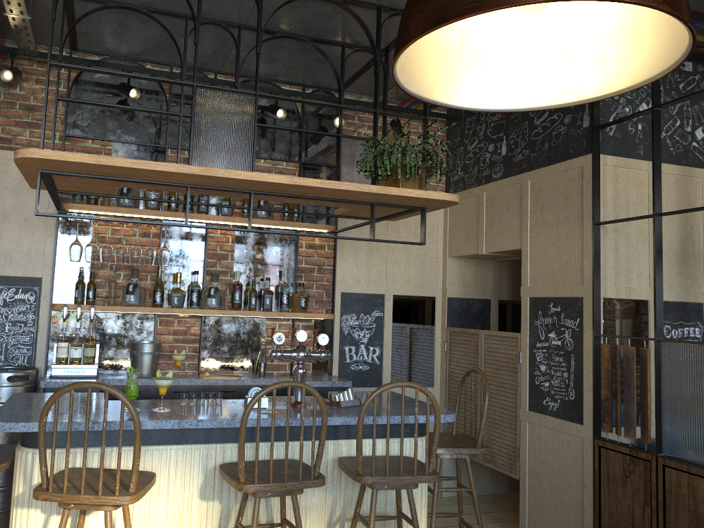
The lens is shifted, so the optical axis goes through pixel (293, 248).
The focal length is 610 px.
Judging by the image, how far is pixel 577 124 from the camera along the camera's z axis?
3866 millimetres

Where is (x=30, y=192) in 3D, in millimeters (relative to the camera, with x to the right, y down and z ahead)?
(-1868, -393, 4285)

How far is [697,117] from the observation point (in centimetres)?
402

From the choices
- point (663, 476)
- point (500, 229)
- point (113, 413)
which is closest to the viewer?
point (113, 413)

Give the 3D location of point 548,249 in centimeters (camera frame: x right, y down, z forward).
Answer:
(169, 1, 402)

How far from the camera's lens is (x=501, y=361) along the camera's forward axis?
443 cm

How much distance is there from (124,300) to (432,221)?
2.66m

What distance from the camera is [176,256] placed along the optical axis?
4.57 m

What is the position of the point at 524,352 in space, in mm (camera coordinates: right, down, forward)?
(1583, 715, 4169)

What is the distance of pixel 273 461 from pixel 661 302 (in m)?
2.20

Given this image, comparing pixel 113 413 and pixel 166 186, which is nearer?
pixel 113 413

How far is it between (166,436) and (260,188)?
133 cm

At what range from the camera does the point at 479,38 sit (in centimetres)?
96

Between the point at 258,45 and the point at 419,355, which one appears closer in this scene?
the point at 258,45

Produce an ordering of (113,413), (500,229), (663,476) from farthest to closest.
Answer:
(500,229) → (663,476) → (113,413)

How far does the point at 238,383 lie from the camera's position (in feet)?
14.4

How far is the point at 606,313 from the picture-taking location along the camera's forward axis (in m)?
3.65

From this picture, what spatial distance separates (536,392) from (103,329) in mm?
3033

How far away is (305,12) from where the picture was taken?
3.73 m

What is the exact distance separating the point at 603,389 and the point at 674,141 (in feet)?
5.63

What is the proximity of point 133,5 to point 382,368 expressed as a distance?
329 cm

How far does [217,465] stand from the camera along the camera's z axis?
296 centimetres

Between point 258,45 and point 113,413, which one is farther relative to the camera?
point 258,45
